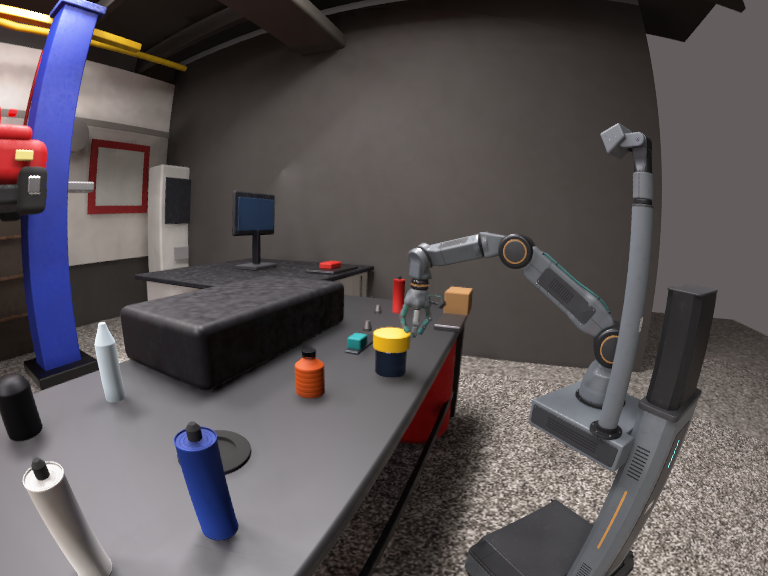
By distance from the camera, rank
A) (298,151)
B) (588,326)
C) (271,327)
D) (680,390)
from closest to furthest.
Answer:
(680,390) → (588,326) → (271,327) → (298,151)

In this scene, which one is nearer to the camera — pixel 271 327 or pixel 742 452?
pixel 271 327

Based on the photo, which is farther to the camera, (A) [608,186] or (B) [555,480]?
(A) [608,186]

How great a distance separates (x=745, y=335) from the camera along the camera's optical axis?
4.118 metres

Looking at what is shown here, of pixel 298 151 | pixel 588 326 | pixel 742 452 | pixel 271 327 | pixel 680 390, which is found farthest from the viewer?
pixel 298 151

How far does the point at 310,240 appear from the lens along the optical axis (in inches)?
166.27

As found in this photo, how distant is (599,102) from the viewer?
2870 mm

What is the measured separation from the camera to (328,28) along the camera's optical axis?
10.663ft

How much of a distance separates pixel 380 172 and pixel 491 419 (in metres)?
2.764

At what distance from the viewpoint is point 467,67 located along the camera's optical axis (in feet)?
10.756

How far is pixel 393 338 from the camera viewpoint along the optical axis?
116.8 cm

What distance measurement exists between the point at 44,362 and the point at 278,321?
2.908m

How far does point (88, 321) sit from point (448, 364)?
510.6 cm

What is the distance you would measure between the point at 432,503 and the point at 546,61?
405.6cm

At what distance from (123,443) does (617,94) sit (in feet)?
14.600

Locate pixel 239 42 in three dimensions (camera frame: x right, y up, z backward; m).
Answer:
(-2.191, 3.722, -4.193)

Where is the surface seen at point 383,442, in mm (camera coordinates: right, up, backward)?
(-1, -375, -809)

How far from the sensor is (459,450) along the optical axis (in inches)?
81.10

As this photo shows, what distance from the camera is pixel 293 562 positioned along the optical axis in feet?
1.425

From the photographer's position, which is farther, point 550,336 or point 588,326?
point 550,336

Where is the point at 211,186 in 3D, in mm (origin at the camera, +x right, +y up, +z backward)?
(-2539, 1494, -4677)

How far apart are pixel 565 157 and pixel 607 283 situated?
4.433 feet

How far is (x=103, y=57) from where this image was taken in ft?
10.988
